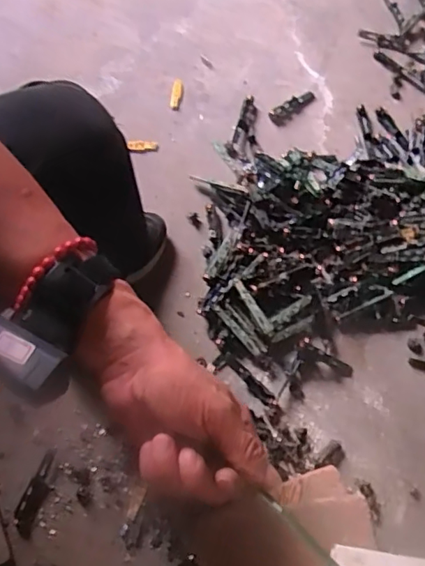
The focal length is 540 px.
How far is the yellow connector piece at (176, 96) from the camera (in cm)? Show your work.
Edges: (179, 79), (174, 110)
Real span ~ 6.0 cm
Span in the image = sqrt((179 - 174)**2 + (110 - 79)**2) = 31 px
Distance from the camera = focal length * real span / span in the image = 540 * 6.0 / 31 = 104.5 cm
